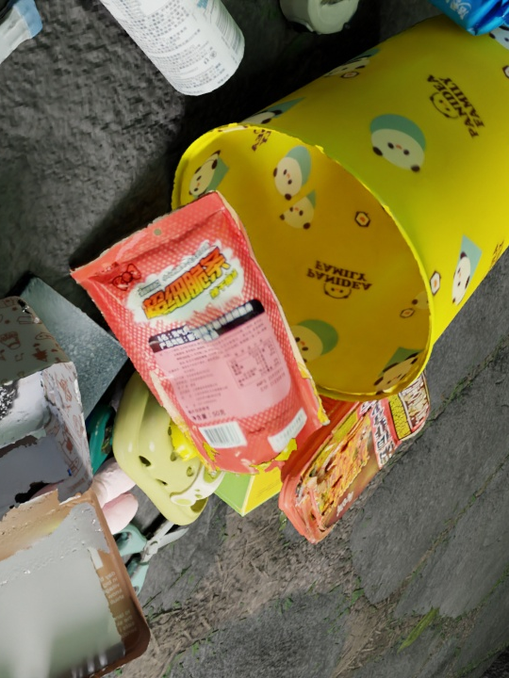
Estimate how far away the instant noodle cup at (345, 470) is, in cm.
77.6
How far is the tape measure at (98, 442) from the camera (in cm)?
69.9
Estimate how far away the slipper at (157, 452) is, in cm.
74.9
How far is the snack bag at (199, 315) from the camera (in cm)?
64.7
